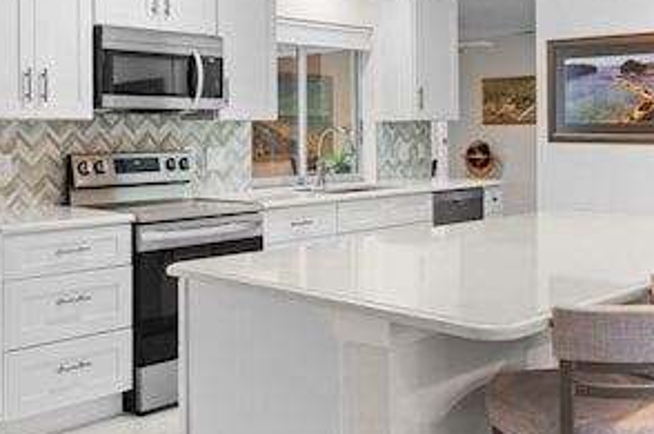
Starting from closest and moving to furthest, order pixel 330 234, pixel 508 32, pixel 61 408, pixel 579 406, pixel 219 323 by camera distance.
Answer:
pixel 579 406
pixel 219 323
pixel 61 408
pixel 330 234
pixel 508 32

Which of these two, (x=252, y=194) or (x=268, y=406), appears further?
(x=252, y=194)

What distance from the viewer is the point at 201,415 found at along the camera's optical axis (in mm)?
2304

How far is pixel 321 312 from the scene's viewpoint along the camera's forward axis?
6.49ft

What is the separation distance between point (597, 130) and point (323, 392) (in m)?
2.30

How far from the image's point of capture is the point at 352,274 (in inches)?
82.8

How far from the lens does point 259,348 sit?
6.93ft

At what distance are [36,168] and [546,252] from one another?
8.94ft

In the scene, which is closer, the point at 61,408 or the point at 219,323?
the point at 219,323

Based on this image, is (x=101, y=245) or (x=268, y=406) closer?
(x=268, y=406)

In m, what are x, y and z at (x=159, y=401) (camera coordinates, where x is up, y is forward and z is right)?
(-0.84, 3.91, -0.78)

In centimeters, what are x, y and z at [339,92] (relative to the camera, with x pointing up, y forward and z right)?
(90, 591, 9)

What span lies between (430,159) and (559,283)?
4.49 meters

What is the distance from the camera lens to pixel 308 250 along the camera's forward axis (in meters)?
2.51

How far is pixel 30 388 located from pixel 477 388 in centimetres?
213

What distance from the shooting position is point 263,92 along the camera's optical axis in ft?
15.8

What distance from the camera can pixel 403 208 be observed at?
5.17m

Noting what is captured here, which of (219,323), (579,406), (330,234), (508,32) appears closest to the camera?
(579,406)

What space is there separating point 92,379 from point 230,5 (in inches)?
83.5

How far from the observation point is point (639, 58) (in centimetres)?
358

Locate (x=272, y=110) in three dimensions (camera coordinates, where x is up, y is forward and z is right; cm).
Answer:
(64, 487, -32)

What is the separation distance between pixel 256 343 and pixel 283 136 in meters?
3.53

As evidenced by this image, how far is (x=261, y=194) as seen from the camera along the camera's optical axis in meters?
4.86
